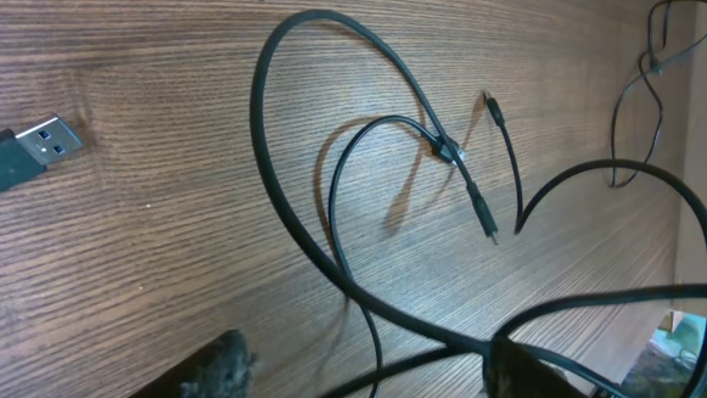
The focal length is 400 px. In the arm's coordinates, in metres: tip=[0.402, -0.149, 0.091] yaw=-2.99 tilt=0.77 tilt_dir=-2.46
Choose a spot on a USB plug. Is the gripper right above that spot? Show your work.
USB plug: pixel (20, 155)
Going straight down, the gripper lands at: (218, 269)
Error right in the picture ≈ -0.064 m
Error up in the picture ≈ 0.048 m
Picture right, in the arm's axes = (cos(yaw), sin(yaw)) = (cos(-2.99), sin(-2.99)) = (-0.989, -0.151)
Picture up, in the arm's axes = (-sin(yaw), cos(yaw)) = (0.151, -0.989)
Move = error right · picture right + error up · picture up = -0.064 · (-0.989, -0.151) + 0.048 · (0.151, -0.989) = (0.071, -0.038) m
Target = tip + move = (0.402, -0.149) + (0.071, -0.038) = (0.473, -0.187) m
Distance to move = √(0.071² + (-0.038)²) = 0.081 m
Lined up (within 0.02 m)? 0.081 ≥ 0.02, so no
